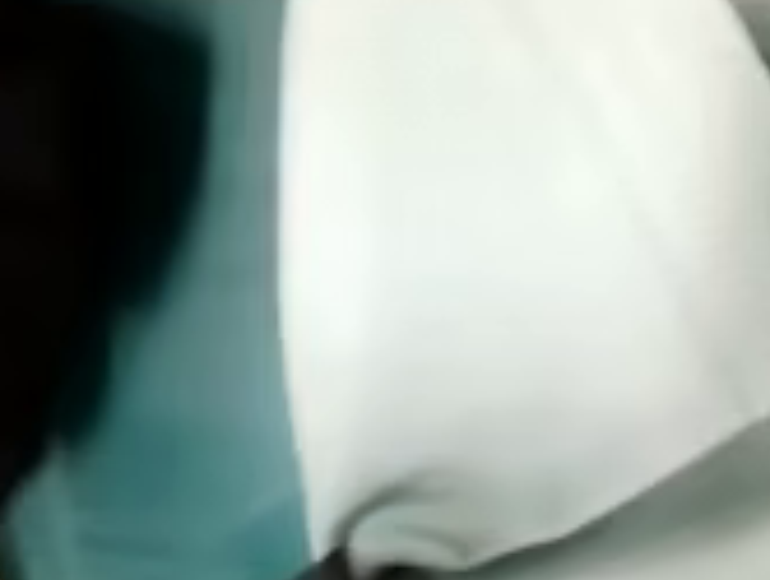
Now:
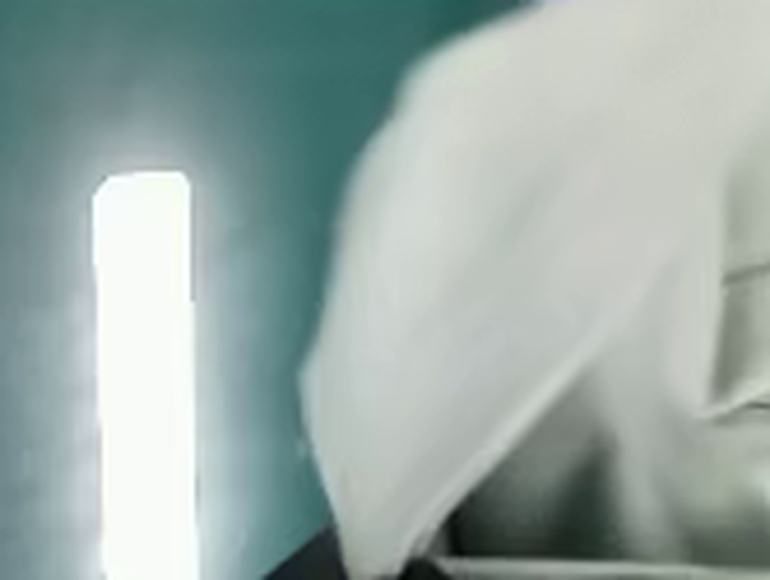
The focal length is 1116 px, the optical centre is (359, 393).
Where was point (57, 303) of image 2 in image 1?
out of view
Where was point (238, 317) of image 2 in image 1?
out of view
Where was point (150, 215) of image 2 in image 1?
out of view
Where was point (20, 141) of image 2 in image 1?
out of view
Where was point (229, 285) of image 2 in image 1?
out of view
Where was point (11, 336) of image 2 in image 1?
out of view
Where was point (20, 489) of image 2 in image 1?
[263, 12]
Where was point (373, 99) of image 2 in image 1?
out of view
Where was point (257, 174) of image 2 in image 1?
out of view
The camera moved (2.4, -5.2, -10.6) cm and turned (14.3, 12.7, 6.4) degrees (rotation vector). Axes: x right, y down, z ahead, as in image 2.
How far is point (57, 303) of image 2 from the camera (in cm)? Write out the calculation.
Same point in image 1: out of view, so can't triangulate
Depth by eye ≈ 38.0 cm
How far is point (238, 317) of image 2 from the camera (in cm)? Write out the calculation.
Same point in image 1: out of view, so can't triangulate
Depth by eye ≈ 37.5 cm
